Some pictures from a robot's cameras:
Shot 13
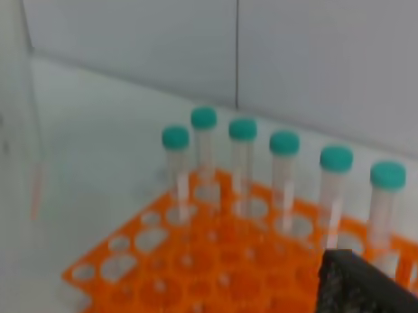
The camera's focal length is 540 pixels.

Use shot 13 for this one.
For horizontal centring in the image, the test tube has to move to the left.
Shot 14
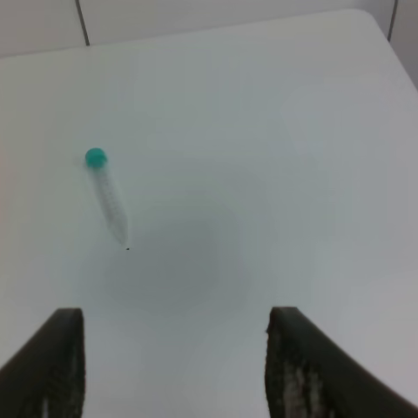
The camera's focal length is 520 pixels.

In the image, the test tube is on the left.
